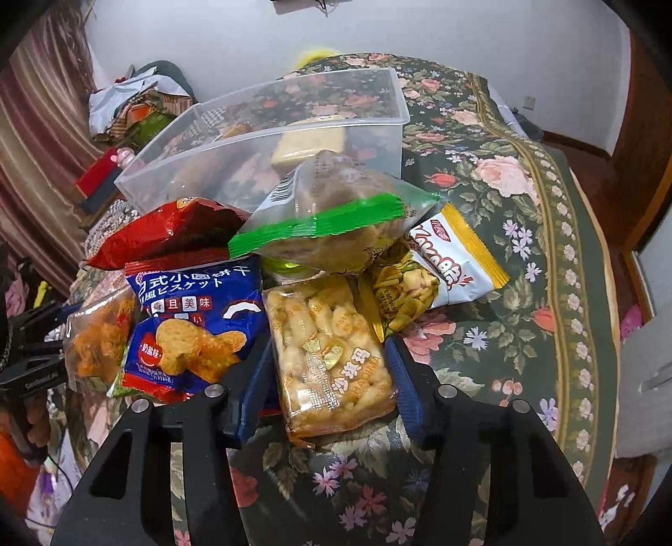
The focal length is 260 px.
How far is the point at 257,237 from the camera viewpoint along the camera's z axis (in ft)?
0.33

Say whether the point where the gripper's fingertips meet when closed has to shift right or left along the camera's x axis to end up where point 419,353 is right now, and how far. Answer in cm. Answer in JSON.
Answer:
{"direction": "right", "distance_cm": 4.5}

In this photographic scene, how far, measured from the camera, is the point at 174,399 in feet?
0.31

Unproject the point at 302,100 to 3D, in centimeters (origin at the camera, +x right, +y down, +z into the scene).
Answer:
(-2.9, -19.6, 23.6)

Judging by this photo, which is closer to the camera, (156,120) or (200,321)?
(200,321)

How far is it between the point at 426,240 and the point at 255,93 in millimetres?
258

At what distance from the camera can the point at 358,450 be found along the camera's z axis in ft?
0.33

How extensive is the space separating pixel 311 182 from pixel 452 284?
7.6cm

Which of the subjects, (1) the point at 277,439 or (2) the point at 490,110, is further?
(2) the point at 490,110

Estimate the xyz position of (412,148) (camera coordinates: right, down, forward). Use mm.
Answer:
(85, -133, 232)

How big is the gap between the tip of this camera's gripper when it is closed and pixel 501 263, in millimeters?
118

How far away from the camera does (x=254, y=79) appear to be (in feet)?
3.93

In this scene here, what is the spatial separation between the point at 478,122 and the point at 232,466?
0.51m

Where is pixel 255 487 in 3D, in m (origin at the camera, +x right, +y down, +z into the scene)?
(-0.036, 0.103, 0.094)

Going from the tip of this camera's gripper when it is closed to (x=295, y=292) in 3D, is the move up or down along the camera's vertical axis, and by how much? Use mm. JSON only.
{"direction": "up", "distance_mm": 30}

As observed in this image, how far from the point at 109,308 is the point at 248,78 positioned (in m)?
1.67

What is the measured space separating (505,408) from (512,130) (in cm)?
40.3

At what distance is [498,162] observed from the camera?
16.8 cm

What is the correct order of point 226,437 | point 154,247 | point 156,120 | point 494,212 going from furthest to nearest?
point 156,120, point 494,212, point 154,247, point 226,437

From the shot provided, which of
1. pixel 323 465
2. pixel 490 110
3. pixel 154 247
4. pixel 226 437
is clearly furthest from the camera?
pixel 490 110

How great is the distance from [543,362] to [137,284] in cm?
23.2

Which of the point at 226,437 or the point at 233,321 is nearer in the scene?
the point at 226,437

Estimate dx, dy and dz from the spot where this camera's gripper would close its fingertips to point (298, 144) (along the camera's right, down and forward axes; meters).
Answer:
(-0.019, -0.117, 0.011)

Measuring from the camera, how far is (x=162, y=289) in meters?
0.12

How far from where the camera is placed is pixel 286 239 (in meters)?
0.09

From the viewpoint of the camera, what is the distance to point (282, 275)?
0.412 ft

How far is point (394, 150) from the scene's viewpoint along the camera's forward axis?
0.14 metres
